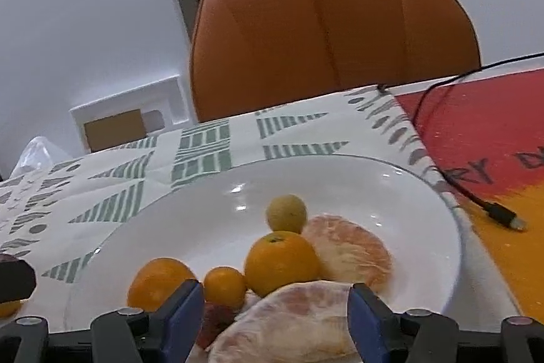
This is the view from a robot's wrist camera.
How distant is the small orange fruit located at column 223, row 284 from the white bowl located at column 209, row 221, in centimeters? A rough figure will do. The estimated distance from the small orange fruit located at column 223, row 284 to the white bowl located at column 209, row 221 is 8 cm.
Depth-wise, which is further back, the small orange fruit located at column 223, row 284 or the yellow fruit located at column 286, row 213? Of the pair the small orange fruit located at column 223, row 284 and the yellow fruit located at column 286, row 213, the one farther out is the yellow fruit.
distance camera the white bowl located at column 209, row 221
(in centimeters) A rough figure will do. Along the camera's viewing axis, the white bowl located at column 209, row 221 is 31 cm out.
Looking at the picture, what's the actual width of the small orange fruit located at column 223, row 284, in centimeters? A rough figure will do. The true width of the small orange fruit located at column 223, row 284 is 2 cm.
